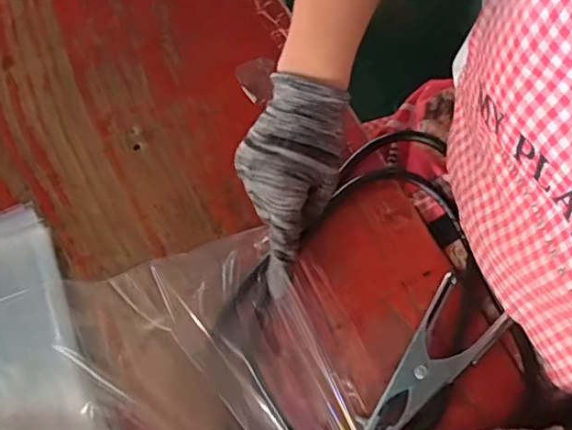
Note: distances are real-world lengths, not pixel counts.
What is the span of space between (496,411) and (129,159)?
0.352 m

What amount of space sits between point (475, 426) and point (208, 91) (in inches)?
13.77

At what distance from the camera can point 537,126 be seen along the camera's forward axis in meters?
0.271

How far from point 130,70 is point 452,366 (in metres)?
0.369

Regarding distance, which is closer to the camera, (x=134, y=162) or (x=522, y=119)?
(x=522, y=119)

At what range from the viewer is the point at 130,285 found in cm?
42.7

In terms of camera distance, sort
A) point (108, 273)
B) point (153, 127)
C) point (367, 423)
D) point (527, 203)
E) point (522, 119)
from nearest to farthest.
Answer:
point (522, 119)
point (527, 203)
point (367, 423)
point (108, 273)
point (153, 127)

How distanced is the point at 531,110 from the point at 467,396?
23.3 cm

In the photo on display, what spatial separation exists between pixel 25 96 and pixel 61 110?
36mm

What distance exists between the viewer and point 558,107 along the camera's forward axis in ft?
0.844

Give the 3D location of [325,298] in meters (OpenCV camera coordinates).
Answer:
(0.031, 0.064, 0.429)

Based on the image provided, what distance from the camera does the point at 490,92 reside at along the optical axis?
11.89 inches

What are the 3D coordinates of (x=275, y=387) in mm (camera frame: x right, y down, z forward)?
(-7, 120, 393)

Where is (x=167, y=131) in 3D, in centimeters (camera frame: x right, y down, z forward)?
(-10.2, -7.2, 49.5)

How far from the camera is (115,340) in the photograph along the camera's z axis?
412mm

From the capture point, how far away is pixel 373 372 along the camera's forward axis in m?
0.406

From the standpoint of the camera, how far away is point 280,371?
1.307 ft

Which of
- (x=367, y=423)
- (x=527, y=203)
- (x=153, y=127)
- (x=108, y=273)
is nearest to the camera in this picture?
(x=527, y=203)

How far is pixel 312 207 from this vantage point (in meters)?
0.411

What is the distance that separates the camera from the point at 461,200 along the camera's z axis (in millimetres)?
385

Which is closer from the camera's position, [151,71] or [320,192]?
[320,192]

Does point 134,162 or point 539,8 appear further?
point 134,162

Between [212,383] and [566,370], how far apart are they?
236 mm
